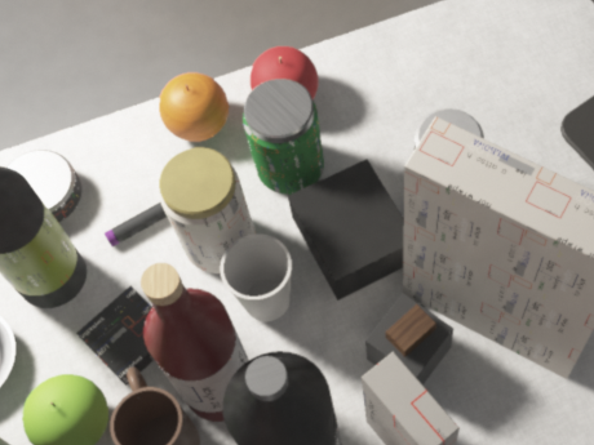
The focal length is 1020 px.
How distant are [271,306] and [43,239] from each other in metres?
0.233

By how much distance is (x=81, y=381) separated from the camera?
103.7 centimetres

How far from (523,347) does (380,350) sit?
0.502ft

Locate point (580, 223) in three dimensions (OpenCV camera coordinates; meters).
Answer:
(0.227, 0.001, 0.799)

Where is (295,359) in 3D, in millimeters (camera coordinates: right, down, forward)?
(-1, 110, 828)

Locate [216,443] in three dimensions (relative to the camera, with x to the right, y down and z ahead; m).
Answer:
(-0.081, 0.225, 1.059)

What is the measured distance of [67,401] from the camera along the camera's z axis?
101.5cm

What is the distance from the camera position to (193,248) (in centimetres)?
107.8

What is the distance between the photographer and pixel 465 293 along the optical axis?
1001 millimetres

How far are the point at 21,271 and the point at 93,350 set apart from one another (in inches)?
4.44

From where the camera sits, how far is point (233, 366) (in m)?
0.958

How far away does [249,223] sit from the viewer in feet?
3.604

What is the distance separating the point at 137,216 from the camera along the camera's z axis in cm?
115.7

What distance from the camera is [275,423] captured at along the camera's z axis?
2.590ft

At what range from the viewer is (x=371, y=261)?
3.496ft
